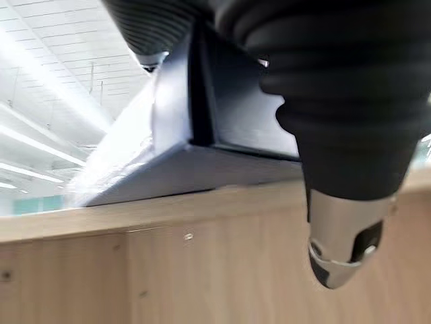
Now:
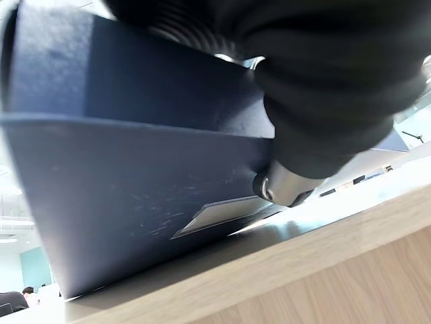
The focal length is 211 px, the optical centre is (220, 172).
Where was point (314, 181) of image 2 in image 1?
moved
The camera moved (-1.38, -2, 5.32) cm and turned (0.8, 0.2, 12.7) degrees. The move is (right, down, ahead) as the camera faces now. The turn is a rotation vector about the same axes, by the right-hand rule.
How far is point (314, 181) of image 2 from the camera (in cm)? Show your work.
Match in image 1: it moved, so can't triangulate
Depth by eye: about 8.6 cm
